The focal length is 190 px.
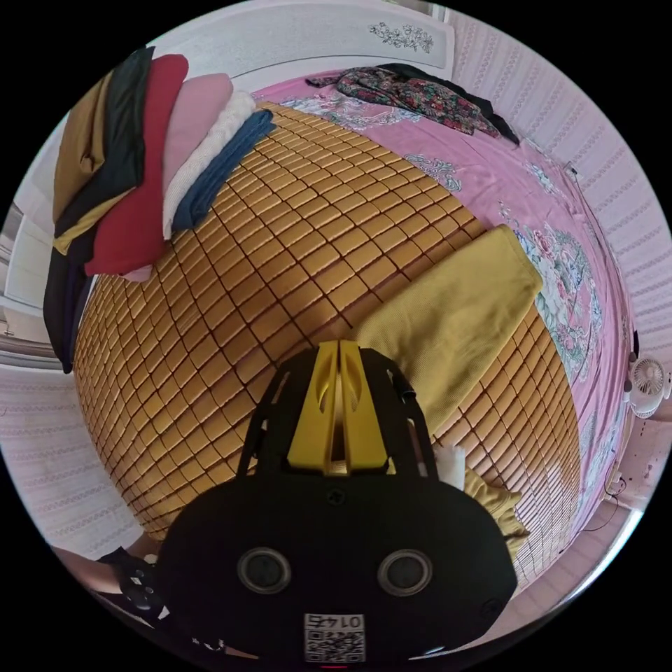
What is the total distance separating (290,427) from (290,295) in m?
0.139

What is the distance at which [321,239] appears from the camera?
190mm

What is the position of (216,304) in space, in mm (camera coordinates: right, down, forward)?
(-125, -38, 182)

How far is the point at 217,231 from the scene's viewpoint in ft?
0.643

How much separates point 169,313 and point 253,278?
0.119 metres

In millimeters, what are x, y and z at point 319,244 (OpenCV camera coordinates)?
(-16, -100, 189)

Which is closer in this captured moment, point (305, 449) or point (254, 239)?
point (305, 449)

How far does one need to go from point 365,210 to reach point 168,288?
26.0 cm

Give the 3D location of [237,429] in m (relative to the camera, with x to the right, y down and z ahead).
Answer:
(-0.094, 0.086, 0.165)

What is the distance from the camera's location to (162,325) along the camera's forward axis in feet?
0.598

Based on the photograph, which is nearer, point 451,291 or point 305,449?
point 305,449

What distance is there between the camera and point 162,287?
0.621ft

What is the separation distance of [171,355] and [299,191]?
0.821ft

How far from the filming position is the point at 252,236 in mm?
192

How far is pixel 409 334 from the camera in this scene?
0.556 feet

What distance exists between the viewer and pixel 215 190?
0.199m

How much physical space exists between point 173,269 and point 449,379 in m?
0.344

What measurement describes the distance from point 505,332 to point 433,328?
0.093 meters

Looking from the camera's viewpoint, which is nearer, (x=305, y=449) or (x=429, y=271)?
(x=305, y=449)

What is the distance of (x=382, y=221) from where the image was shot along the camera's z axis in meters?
0.192

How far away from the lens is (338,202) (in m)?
0.197
